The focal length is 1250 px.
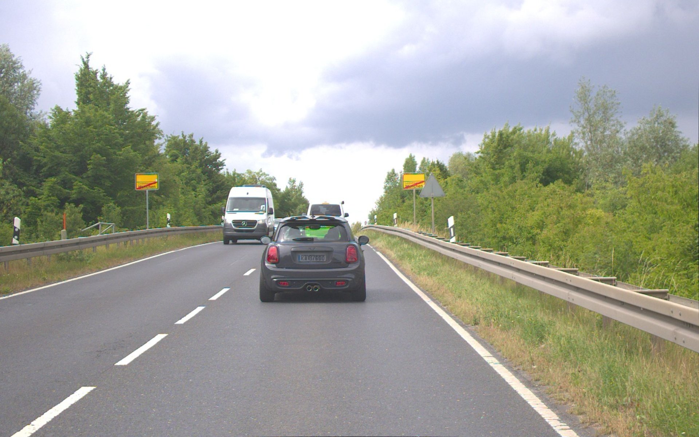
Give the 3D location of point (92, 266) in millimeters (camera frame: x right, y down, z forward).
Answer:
(-6243, 1271, 30588)

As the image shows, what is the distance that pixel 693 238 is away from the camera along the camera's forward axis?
52.8 ft

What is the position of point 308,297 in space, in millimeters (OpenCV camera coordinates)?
(-674, 1434, 21592)

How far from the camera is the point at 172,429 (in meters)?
8.58

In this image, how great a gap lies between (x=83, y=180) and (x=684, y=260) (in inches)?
1791

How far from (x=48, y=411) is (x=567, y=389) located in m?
4.12

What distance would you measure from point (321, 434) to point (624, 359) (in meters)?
3.53

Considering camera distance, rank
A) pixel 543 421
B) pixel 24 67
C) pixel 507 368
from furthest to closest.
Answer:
1. pixel 24 67
2. pixel 507 368
3. pixel 543 421

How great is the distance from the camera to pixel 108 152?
186 ft

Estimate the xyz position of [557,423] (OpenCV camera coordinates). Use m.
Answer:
(1.48, 1.46, 8.77)

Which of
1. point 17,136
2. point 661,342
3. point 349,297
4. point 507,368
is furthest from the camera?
point 17,136

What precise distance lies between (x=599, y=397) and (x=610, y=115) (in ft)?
153

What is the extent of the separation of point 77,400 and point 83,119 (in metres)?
47.2

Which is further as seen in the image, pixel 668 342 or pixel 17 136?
pixel 17 136

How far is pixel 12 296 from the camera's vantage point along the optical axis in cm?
2129

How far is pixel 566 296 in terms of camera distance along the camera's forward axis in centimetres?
1362

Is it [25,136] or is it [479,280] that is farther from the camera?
[25,136]

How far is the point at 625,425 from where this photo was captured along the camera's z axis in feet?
27.2

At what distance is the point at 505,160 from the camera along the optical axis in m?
59.3

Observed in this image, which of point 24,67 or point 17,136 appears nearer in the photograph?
point 17,136

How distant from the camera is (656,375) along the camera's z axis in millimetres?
10026

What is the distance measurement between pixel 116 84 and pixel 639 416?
171ft

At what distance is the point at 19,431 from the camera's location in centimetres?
842
